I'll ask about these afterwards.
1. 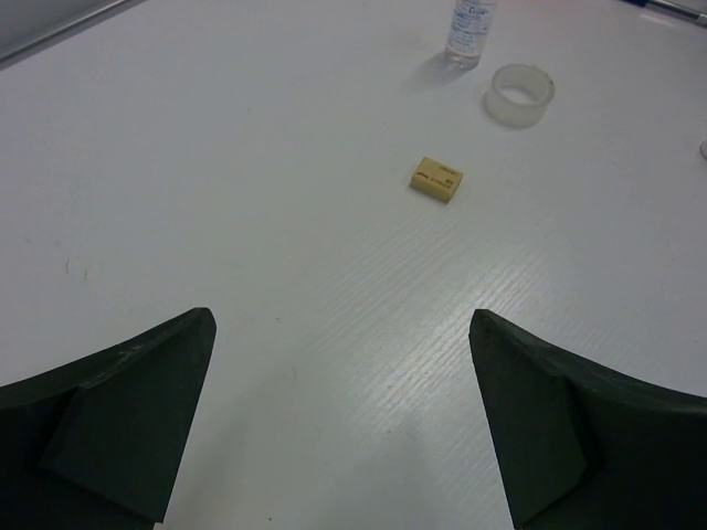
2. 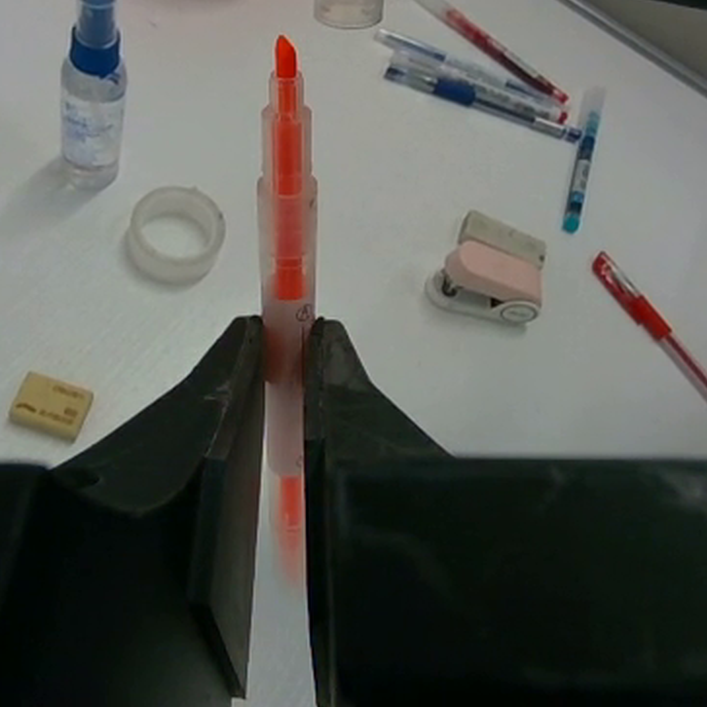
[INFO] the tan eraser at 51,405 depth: 0.347 m.
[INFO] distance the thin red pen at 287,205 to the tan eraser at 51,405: 0.263 m.
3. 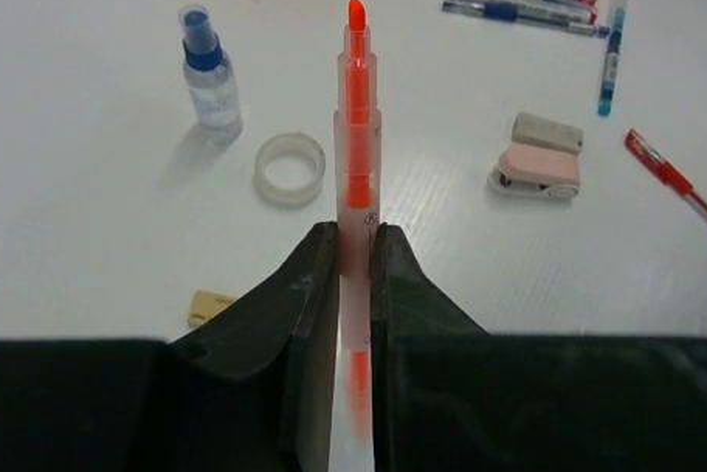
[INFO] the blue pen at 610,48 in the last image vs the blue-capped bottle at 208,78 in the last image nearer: The blue-capped bottle.
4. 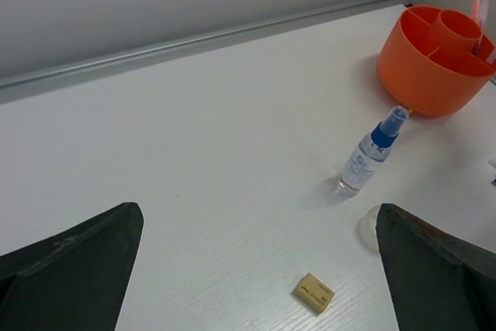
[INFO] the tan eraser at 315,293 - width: 0.035 m.
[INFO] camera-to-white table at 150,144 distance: 0.430 m.
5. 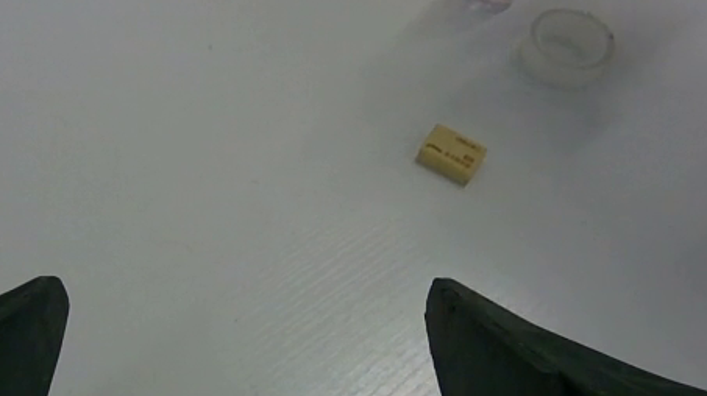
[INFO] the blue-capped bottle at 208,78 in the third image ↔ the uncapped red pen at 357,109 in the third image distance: 0.277 m.
